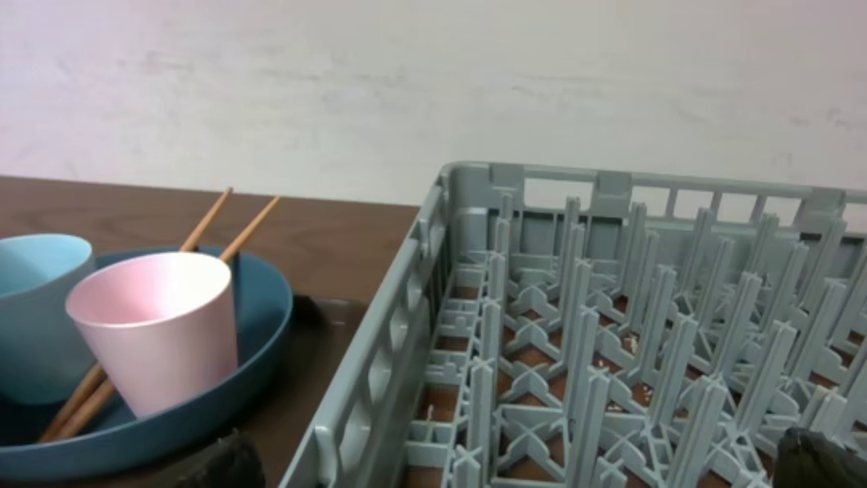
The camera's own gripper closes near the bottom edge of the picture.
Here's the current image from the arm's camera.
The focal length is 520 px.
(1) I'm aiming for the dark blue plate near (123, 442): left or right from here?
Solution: Left
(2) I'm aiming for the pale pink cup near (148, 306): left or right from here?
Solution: Left
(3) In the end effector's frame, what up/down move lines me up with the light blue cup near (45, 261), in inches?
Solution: Down 1.8 in
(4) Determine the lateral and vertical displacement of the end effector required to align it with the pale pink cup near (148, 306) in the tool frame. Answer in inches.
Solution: Left 8.3 in, down 2.6 in
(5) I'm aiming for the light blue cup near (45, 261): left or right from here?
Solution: Left
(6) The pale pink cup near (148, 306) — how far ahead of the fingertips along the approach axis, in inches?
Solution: 7.7 in
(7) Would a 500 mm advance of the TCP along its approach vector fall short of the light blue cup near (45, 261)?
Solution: No
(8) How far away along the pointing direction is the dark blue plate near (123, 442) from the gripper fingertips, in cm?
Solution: 12.2 cm
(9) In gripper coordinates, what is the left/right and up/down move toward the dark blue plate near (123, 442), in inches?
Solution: Left 7.3 in, down 4.0 in
